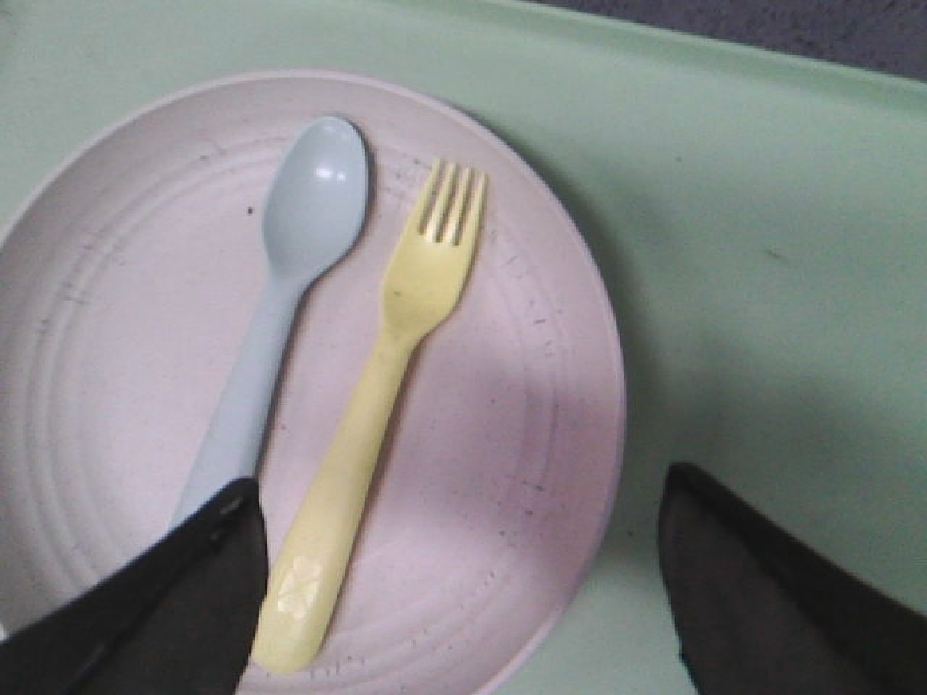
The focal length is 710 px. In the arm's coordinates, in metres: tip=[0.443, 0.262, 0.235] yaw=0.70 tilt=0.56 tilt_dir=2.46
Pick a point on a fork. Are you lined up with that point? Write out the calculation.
Fork: pixel (432, 257)
Where the gripper would land: (514, 498)
Gap right in the image ~ -0.023 m
Gap up in the image ~ 0.075 m
Image right, in the arm's axes = (cos(yaw), sin(yaw)) = (cos(0.70), sin(0.70)) = (0.765, 0.644)
Image up, in the arm's axes = (-sin(yaw), cos(yaw)) = (-0.644, 0.765)
Move = gap right * image right + gap up * image up = -0.023 * (0.765, 0.644) + 0.075 * (-0.644, 0.765) = (-0.066, 0.043) m
New position = tip + move = (0.443, 0.262) + (-0.066, 0.043) = (0.377, 0.305) m
Length of the move = sqrt((-0.066)**2 + 0.043**2) = 0.079 m
Lined up (within 0.02 m)? 0.079 >= 0.02, so no
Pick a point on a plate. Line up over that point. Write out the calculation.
Plate: pixel (133, 254)
Where the gripper would land: (514, 498)
Gap right in the image ~ -0.121 m
Gap up in the image ~ 0.080 m
Image right, in the arm's axes = (cos(yaw), sin(yaw)) = (cos(0.70), sin(0.70)) = (0.765, 0.644)
Image up, in the arm's axes = (-sin(yaw), cos(yaw)) = (-0.644, 0.765)
Move = gap right * image right + gap up * image up = -0.121 * (0.765, 0.644) + 0.080 * (-0.644, 0.765) = (-0.144, -0.017) m
New position = tip + move = (0.443, 0.262) + (-0.144, -0.017) = (0.299, 0.245) m
Length of the move = sqrt((-0.144)**2 + (-0.017)**2) = 0.145 m
Lined up to begin with (within 0.02 m)? 0.145 >= 0.02, so no
